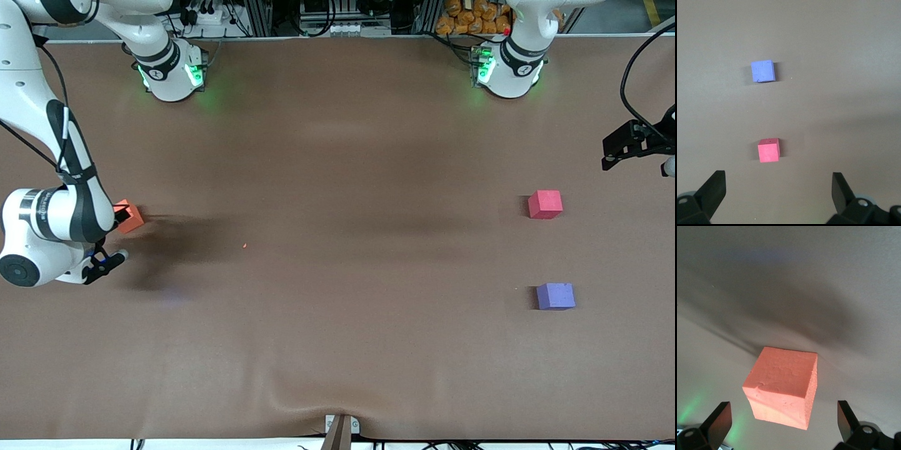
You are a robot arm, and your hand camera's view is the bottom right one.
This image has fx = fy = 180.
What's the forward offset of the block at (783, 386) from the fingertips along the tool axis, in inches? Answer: It's 0.3 in.
